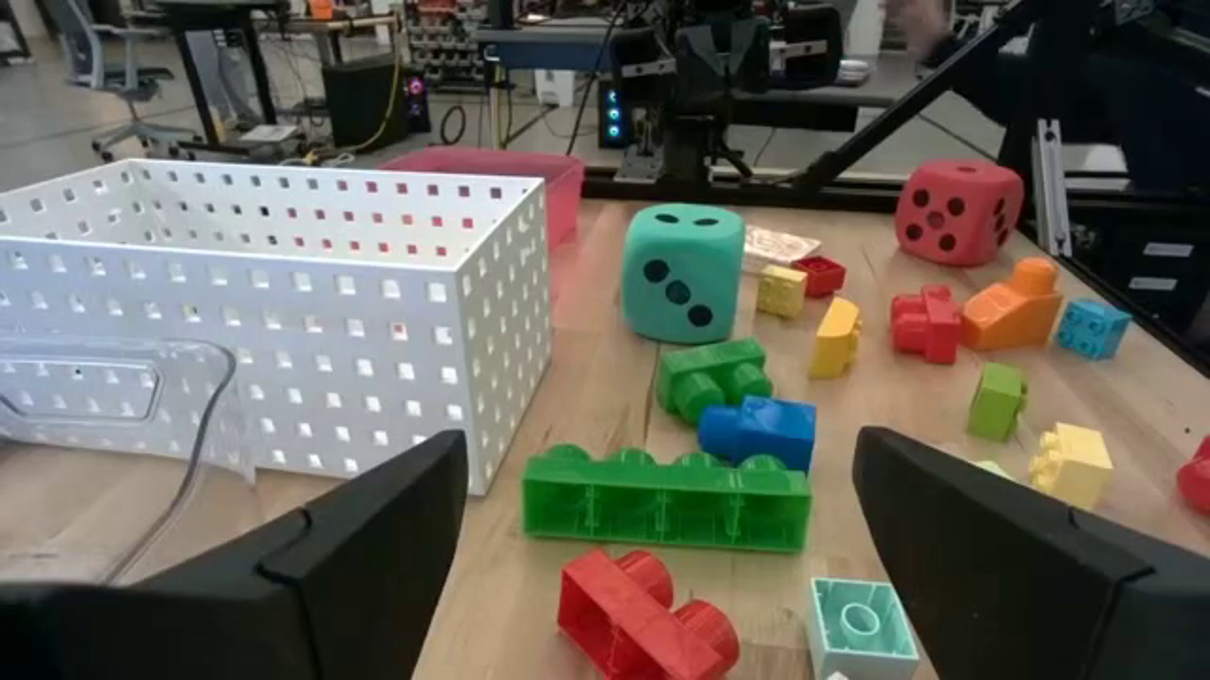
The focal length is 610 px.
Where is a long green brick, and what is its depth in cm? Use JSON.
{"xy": [700, 503], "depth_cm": 27.3}
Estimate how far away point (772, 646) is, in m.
0.237
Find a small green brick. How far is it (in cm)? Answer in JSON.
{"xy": [1002, 390], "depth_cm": 33.4}
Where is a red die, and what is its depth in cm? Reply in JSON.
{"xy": [959, 199], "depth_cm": 54.2}
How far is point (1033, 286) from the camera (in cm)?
42.3
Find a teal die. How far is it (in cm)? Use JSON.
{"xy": [683, 254], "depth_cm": 40.4}
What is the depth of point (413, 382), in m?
0.267
